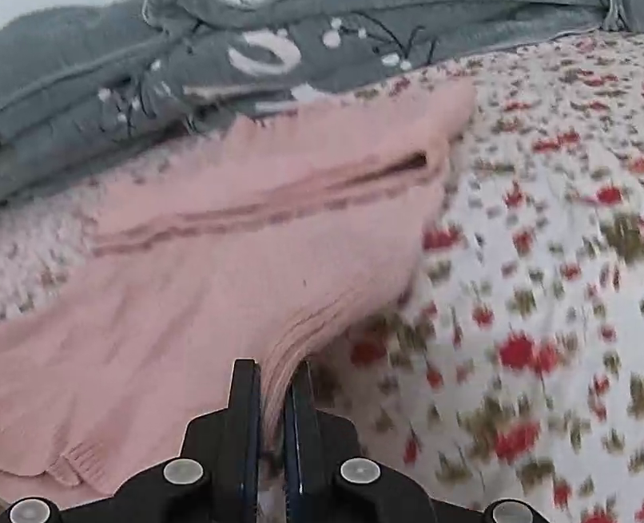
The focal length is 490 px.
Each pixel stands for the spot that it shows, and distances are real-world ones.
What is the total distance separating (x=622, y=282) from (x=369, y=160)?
215mm

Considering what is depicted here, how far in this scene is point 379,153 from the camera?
0.373 metres

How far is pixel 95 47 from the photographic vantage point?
2.202 ft

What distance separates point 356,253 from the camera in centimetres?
31.6

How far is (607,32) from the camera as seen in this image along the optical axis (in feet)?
1.647

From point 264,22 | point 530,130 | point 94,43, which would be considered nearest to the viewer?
point 530,130

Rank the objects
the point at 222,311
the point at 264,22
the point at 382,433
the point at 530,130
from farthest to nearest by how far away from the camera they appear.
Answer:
1. the point at 264,22
2. the point at 530,130
3. the point at 222,311
4. the point at 382,433

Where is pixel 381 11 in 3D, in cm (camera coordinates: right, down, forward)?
(8.1, -31.1, 55.9)

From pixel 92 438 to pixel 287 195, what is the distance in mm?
248

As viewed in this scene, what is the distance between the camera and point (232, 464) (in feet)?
0.267

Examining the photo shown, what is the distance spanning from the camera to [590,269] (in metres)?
0.228

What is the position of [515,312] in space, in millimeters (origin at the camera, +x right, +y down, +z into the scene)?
(97, 26, 233)

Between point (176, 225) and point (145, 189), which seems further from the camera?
point (145, 189)

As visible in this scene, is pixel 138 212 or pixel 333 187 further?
pixel 138 212

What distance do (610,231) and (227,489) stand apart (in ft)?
0.806

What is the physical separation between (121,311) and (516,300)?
27.7cm

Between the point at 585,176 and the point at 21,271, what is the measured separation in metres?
0.606

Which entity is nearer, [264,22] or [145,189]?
[145,189]

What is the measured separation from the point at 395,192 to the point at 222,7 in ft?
1.488

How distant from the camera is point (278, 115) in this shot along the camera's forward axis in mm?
632

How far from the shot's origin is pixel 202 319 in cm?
30.9

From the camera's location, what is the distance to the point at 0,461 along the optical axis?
21.9 centimetres

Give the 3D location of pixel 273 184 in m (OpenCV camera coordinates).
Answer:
(-0.040, -0.064, 0.411)
